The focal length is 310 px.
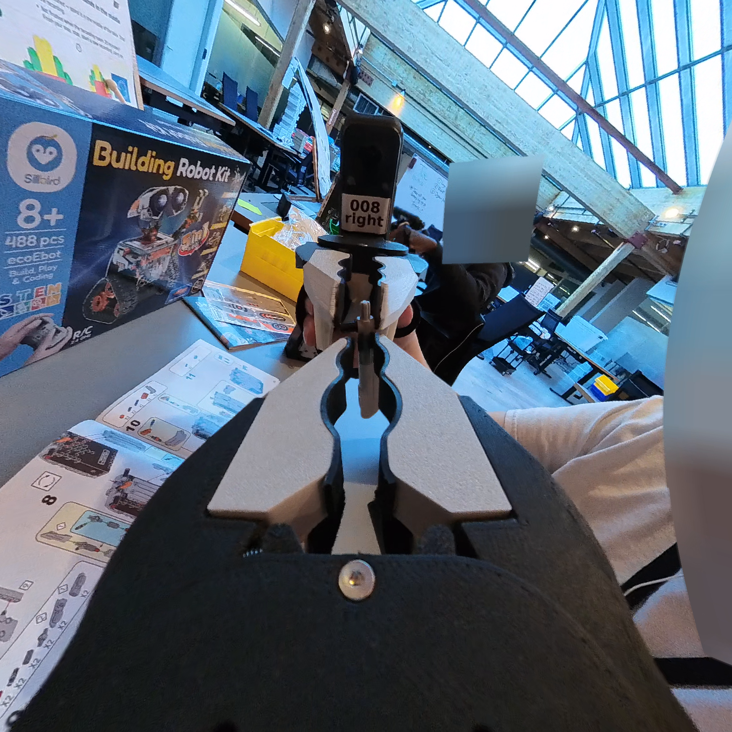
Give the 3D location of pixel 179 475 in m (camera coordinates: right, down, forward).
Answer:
(-0.044, 0.026, 0.072)

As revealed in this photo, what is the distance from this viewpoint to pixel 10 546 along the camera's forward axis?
7.63 inches

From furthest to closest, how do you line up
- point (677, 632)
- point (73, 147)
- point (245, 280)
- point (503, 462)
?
point (245, 280) > point (677, 632) > point (73, 147) > point (503, 462)

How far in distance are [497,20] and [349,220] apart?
694.7 centimetres

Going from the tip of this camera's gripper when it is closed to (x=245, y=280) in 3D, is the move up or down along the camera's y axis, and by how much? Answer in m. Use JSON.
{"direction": "up", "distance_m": 0.168}

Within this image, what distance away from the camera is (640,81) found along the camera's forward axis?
4.96 metres

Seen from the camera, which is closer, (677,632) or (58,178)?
(58,178)

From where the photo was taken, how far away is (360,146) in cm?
22.2

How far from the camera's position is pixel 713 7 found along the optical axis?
3.77m

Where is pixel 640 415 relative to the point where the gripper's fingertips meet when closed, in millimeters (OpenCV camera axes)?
(319, 72, 204)

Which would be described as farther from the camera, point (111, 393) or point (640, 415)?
point (640, 415)

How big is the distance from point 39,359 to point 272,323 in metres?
0.32

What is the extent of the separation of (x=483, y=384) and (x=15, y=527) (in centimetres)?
362.7

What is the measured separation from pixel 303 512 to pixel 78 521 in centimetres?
25.0

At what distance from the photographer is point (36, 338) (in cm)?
27.6

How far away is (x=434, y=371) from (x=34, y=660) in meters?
1.51

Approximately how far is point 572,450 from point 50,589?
493mm

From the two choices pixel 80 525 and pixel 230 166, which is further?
pixel 230 166

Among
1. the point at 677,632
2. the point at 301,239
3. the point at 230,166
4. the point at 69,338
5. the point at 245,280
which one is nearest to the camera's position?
the point at 677,632

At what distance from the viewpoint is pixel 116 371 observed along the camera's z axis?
331mm

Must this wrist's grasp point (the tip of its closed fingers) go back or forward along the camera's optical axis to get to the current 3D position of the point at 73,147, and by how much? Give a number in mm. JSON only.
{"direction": "forward", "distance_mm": 58}

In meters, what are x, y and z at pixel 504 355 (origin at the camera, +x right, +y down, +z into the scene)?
(2.116, -0.165, 4.676)

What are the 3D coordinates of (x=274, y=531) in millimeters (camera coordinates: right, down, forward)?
(-18, 32, 60)

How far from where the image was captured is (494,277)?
4.152 feet

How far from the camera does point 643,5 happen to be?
434.7 centimetres

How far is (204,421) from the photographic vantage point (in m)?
0.34

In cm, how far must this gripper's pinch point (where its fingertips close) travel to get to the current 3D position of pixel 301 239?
67.0
